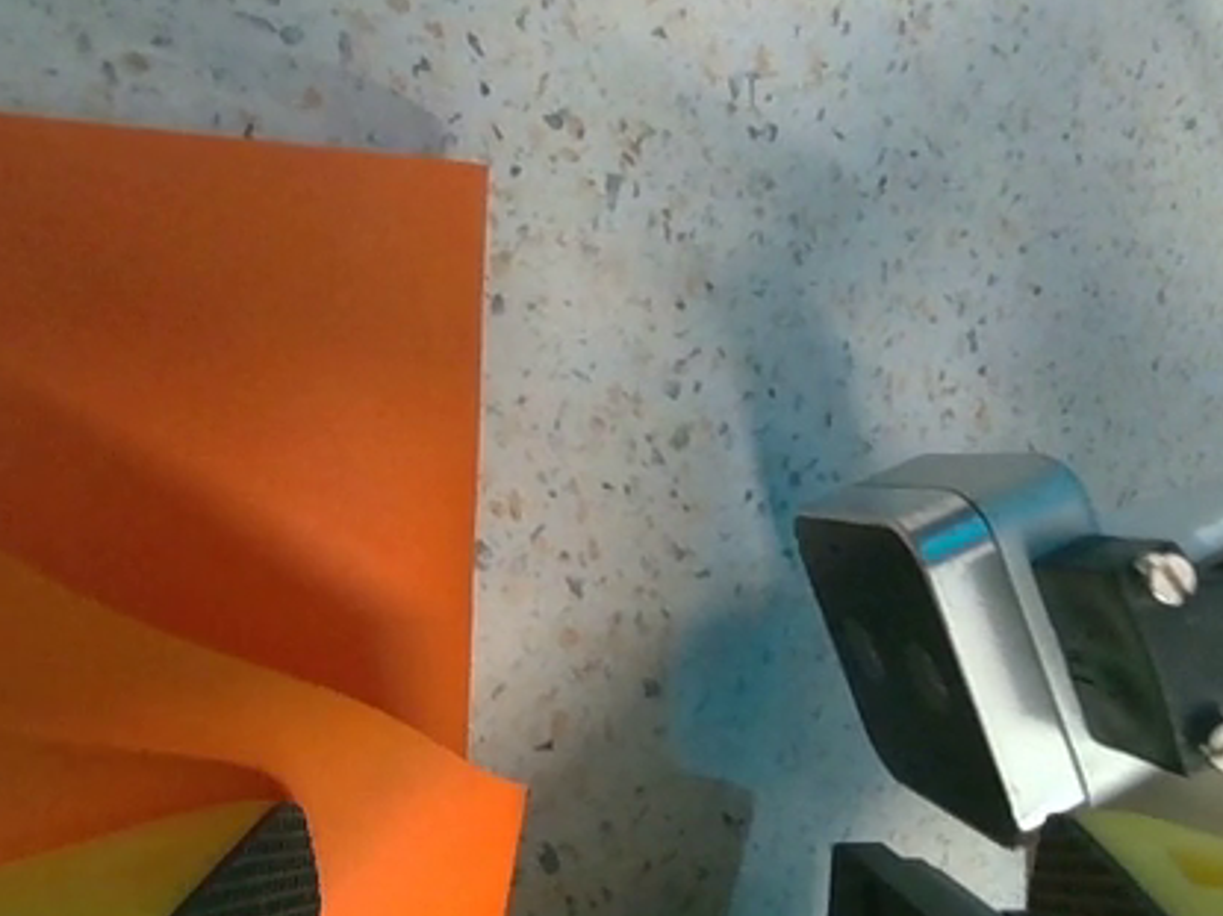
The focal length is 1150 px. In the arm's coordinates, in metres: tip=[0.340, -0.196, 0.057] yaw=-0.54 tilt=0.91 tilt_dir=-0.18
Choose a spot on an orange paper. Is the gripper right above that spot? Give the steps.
Orange paper: pixel (98, 428)
Spot straight below the gripper: (460, 763)
Offset right in the image ≈ -0.026 m
Offset up in the image ≈ 0.035 m
Image right, in the arm's axes = (cos(yaw), sin(yaw)) = (cos(-0.54), sin(-0.54)) = (0.858, -0.514)
Image up, in the arm's axes = (-sin(yaw), cos(yaw)) = (0.514, 0.858)
Move = offset right × image right + offset up × image up = -0.026 × (0.858, -0.514) + 0.035 × (0.514, 0.858) = (-0.004, 0.043) m
New position = tip + move = (0.340, -0.196) + (-0.004, 0.043) = (0.336, -0.153) m
Length of the move = √((-0.004)² + 0.043²) = 0.043 m
Lined up (within 0.02 m)? 0.043 ≥ 0.02, so no
